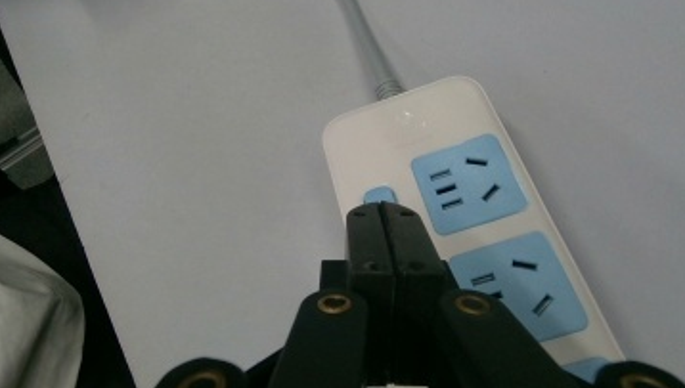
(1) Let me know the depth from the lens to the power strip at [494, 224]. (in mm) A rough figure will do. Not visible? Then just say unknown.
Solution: 145mm.
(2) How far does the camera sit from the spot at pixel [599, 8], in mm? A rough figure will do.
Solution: 205mm.
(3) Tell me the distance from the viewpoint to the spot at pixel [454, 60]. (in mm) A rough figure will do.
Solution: 213mm.
